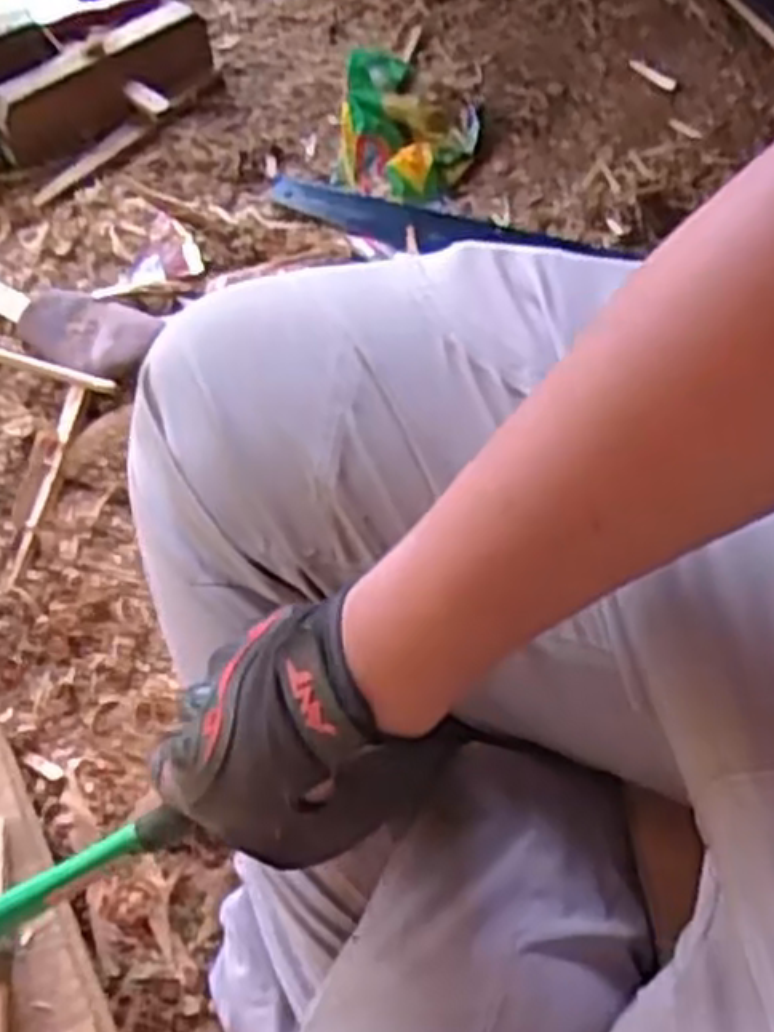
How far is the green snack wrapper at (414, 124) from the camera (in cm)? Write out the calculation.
Edges: (389, 50), (389, 200)
Real size: about 11.7 cm
Apparent size = 200 - 50 = 150 px
Focal length: about 1140 px
Distance from the camera = focal length * real size / apparent size = 1140 * 11.7 / 150 = 88.9 cm
